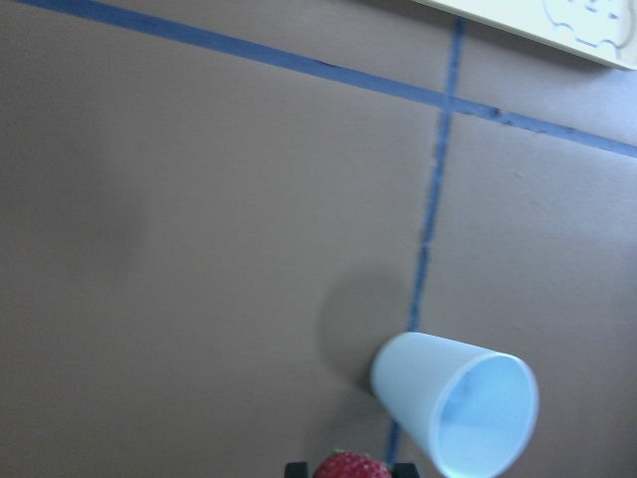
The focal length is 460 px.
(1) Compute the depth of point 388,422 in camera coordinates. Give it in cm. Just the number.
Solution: 33.8
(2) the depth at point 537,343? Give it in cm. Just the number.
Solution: 39.6
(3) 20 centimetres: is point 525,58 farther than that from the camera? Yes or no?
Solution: Yes
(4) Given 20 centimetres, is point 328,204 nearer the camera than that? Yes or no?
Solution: No
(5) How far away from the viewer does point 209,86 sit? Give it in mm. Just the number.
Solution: 265
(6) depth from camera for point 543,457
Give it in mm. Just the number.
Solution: 414
